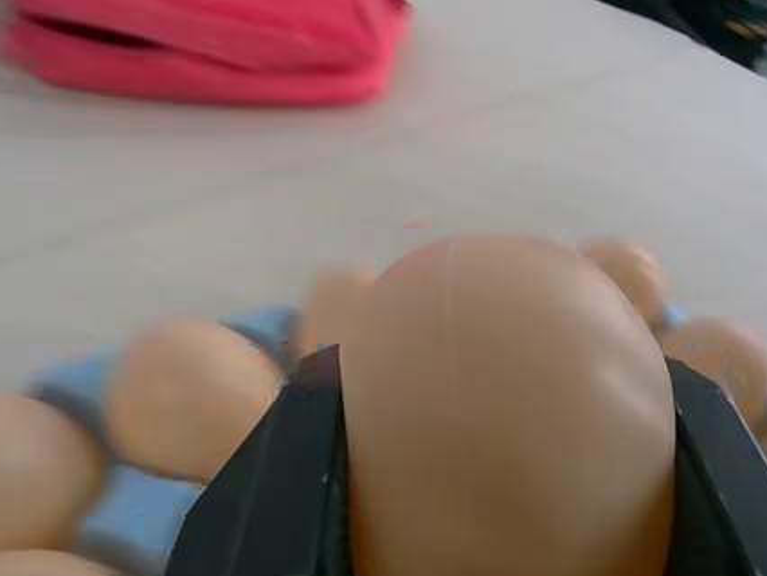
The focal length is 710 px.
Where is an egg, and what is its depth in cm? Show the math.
Pixel: (510, 418)
Endpoints: (350, 469), (672, 451)
Apparent size = √((672 - 350)² + (469 - 451)²) = 323 px
True size ≈ 3.2 cm
Distance = focal length × true size / apparent size = 710 × 3.2 / 323 = 7.0 cm
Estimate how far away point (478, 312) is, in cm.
7.1
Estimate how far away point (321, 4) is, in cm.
40.1
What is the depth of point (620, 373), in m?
0.07
